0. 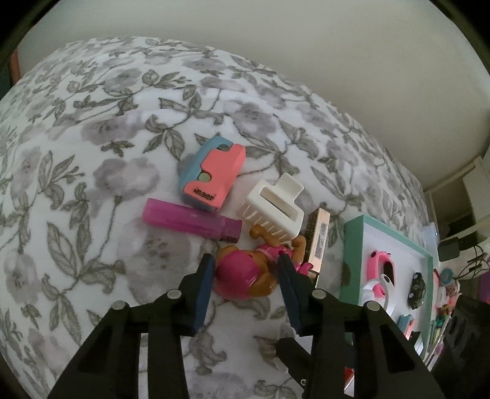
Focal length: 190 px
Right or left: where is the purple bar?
left
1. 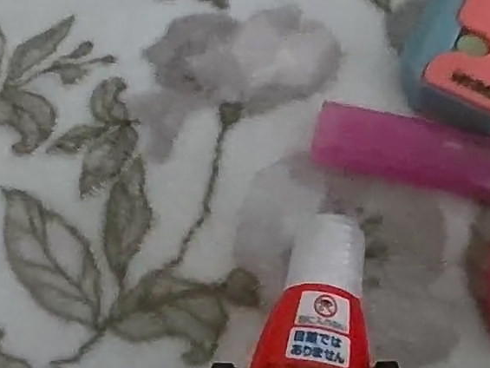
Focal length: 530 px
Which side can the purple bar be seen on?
right
